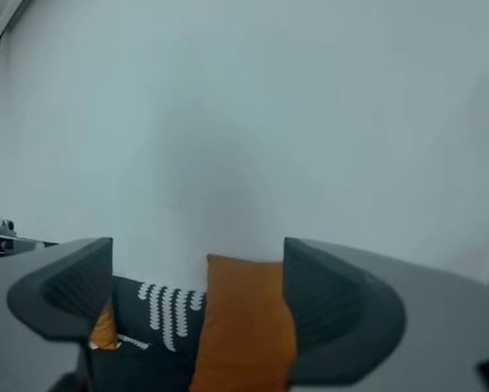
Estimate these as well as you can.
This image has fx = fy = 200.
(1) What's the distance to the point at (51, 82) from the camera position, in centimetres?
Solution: Approximately 61.3 centimetres
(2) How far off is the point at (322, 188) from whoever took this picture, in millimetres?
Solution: Approximately 574 millimetres
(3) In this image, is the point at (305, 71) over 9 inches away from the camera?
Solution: Yes
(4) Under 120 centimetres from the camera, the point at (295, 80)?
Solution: Yes
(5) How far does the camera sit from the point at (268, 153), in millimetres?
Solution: Approximately 569 millimetres
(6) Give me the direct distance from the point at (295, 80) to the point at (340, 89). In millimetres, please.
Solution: Approximately 128 millimetres
